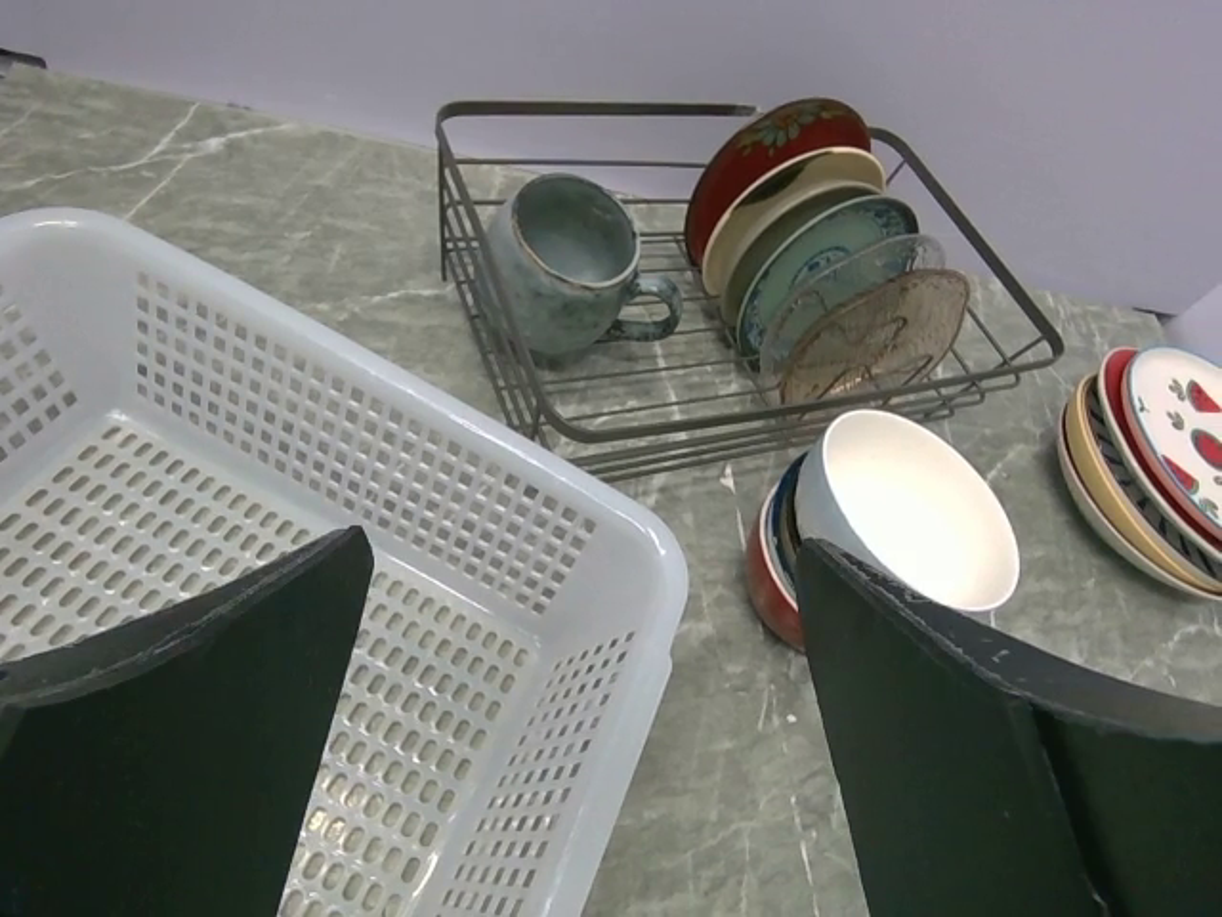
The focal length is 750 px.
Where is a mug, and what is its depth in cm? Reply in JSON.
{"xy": [562, 237], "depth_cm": 47.0}
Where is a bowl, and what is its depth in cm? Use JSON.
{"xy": [888, 491], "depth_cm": 40.3}
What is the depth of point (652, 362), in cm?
55.1
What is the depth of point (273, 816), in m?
0.11
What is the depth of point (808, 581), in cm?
13.9
